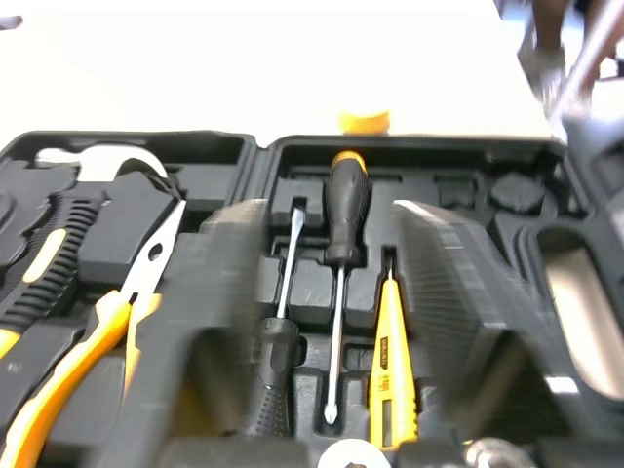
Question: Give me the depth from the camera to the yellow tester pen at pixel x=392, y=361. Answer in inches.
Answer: 6.4 in.

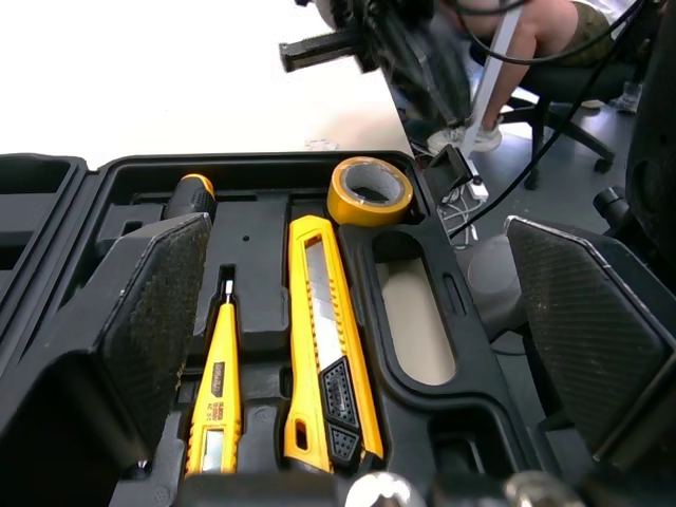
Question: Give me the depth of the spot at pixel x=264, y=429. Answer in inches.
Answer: 6.1 in.

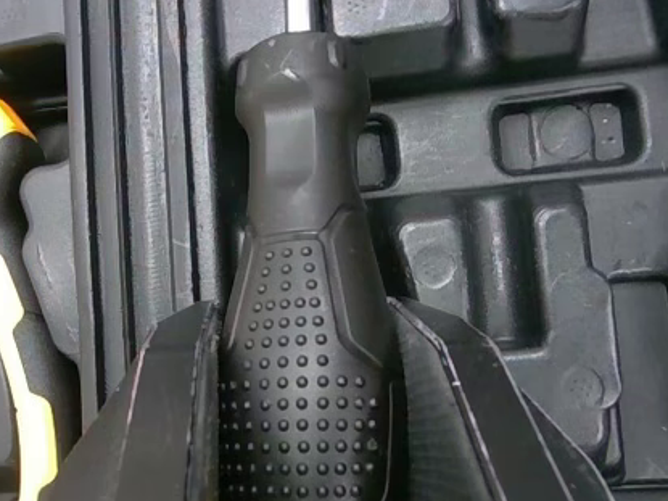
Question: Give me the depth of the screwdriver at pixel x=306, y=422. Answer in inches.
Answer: 3.0 in.

